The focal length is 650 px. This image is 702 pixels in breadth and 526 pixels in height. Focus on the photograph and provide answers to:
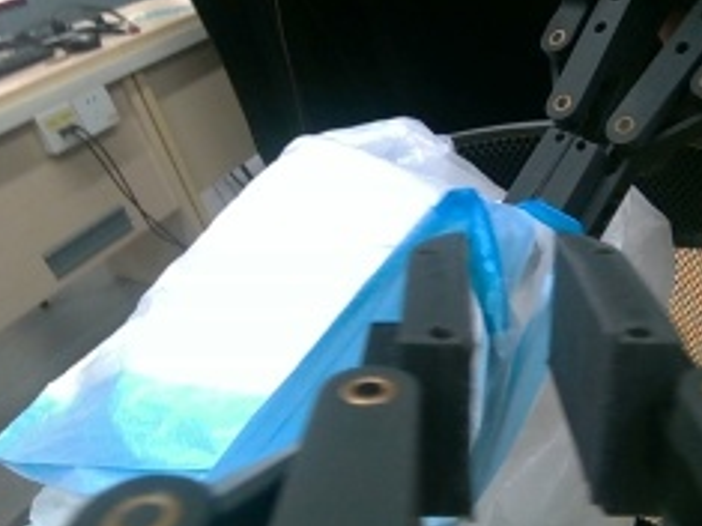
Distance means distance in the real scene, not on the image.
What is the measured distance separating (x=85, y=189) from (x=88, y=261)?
165mm

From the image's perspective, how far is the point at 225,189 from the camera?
253.0 centimetres

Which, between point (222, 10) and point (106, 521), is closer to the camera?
point (106, 521)

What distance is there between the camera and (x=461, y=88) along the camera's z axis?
1433 mm

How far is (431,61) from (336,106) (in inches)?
10.47

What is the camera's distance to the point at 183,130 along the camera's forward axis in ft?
5.604

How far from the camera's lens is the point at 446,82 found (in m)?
1.447

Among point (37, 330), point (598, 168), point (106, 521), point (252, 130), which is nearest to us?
point (106, 521)

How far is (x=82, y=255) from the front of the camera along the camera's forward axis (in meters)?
1.569

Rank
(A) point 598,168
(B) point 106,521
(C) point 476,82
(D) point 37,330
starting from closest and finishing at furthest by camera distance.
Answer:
(B) point 106,521
(A) point 598,168
(C) point 476,82
(D) point 37,330

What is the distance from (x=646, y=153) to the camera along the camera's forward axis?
0.160 metres

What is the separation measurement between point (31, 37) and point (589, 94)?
1913mm

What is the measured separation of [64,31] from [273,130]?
2.086 ft

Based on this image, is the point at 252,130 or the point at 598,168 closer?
the point at 598,168

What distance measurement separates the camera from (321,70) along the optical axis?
1523mm

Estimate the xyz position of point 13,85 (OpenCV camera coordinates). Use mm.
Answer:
(-695, -373, 1457)

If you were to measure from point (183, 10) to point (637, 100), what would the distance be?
1.816 meters

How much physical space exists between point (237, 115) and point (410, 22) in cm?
61.8

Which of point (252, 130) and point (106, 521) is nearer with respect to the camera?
point (106, 521)

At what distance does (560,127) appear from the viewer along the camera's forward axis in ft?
0.572

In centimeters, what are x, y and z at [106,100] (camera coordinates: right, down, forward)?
(-53.6, -36.4, 152.7)

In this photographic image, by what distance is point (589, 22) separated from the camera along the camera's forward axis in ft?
0.563

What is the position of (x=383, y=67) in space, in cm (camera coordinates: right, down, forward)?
(8.1, -46.2, 152.8)
